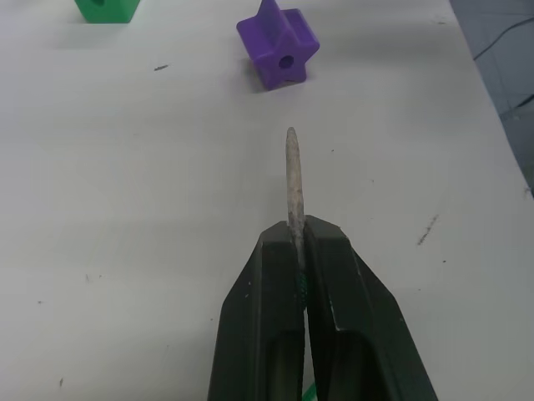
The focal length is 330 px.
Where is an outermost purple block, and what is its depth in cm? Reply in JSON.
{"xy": [279, 39], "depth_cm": 14.6}
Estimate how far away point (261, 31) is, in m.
0.155
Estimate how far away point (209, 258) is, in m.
0.119
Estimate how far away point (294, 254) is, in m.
0.076
